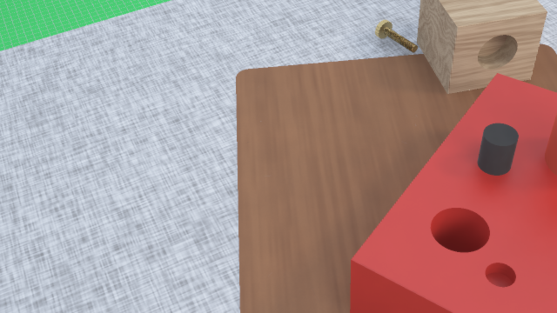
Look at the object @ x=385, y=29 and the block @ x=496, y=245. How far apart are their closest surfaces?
Approximately 9.1 centimetres
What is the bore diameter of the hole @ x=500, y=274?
Approximately 1.3 centimetres
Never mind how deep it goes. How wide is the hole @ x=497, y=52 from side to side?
Approximately 2.8 centimetres
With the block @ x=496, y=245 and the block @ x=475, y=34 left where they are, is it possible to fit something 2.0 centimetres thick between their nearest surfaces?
Yep
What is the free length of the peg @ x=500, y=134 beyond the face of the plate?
Approximately 2.1 centimetres
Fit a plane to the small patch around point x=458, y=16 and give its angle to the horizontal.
Approximately 0 deg
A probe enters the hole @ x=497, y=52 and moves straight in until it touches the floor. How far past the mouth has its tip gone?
Approximately 1.6 centimetres
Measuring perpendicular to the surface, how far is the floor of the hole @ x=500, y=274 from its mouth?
Approximately 0.8 centimetres
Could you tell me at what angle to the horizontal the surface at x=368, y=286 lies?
Approximately 90 deg
